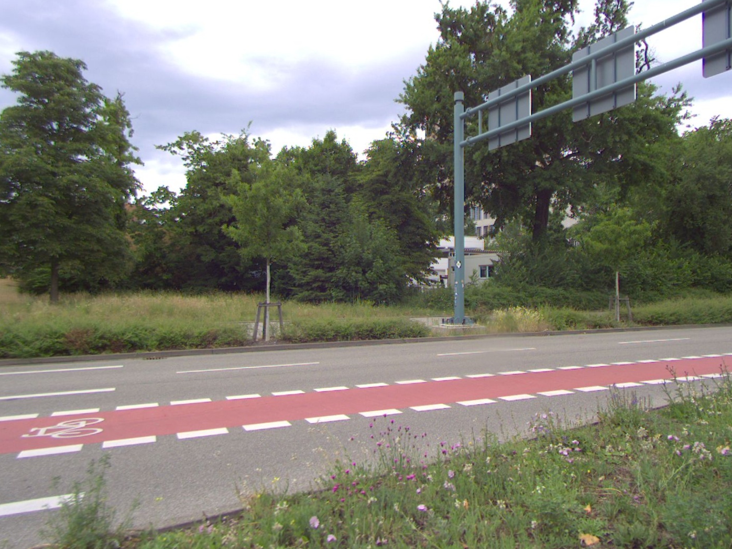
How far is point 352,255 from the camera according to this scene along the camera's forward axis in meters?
25.3

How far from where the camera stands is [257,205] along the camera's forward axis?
13.8 m

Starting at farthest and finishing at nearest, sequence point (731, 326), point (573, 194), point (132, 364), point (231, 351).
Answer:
point (573, 194)
point (731, 326)
point (231, 351)
point (132, 364)

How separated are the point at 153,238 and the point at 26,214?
7.69m

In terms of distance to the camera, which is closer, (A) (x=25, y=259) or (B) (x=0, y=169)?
(B) (x=0, y=169)

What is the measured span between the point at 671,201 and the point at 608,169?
10.9 metres

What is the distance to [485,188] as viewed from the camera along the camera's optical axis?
30.3m

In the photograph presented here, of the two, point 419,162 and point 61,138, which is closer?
point 61,138

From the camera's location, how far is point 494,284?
25739 millimetres

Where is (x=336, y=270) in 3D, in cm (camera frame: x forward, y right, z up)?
(2498, -145, 22)

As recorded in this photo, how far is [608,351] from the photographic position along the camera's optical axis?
11.7 m

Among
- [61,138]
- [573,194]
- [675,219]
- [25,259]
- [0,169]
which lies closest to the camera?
[0,169]

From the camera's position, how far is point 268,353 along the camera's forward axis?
12.2m

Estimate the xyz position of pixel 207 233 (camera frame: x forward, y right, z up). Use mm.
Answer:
(30453, -9365, 2320)

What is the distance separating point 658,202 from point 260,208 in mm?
29806

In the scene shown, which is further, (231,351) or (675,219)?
(675,219)

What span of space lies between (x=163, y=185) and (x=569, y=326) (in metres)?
23.1

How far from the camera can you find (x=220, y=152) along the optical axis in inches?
1169

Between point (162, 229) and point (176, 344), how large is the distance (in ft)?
63.4

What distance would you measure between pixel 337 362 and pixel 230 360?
2.36 metres

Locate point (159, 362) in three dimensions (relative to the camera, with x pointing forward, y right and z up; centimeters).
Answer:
(1079, -435, -177)

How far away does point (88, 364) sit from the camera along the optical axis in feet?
34.7

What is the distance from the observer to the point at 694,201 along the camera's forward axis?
108 ft
